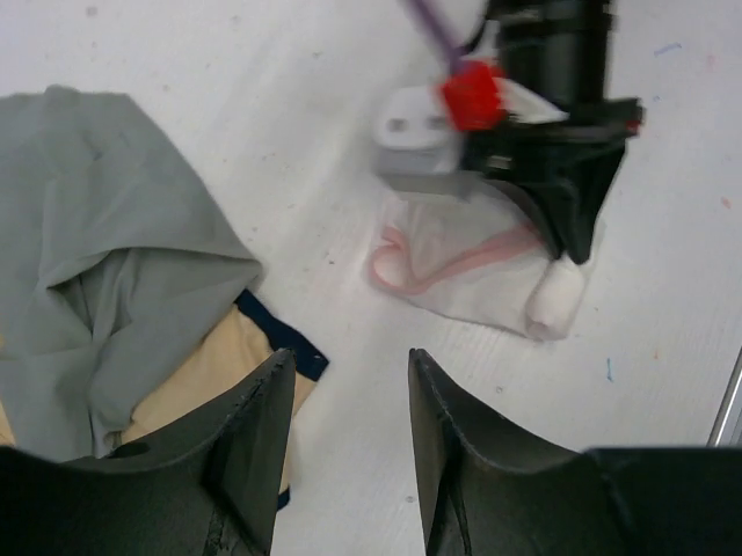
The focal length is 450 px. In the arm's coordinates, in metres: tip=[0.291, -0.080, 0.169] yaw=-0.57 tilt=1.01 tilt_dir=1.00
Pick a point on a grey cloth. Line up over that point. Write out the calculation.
Grey cloth: at (124, 261)
Where the gripper would land: (363, 357)
Gap right in the image ≈ -0.154 m
Gap up in the image ≈ 0.060 m
Image right, in the arm's axes = (cos(yaw), sin(yaw)) = (cos(-0.57), sin(-0.57)) = (0.842, -0.540)
Image up, in the arm's axes = (-sin(yaw), cos(yaw)) = (0.540, 0.842)
Move = gap right × image right + gap up × image up = -0.154 × (0.842, -0.540) + 0.060 × (0.540, 0.842) = (-0.097, 0.134) m
Goal = tip + move = (0.291, -0.080) + (-0.097, 0.134) = (0.194, 0.054) m
Distance to move = √((-0.097)² + 0.134²) = 0.165 m
Lined up already (within 0.02 m)? 0.165 ≥ 0.02, so no
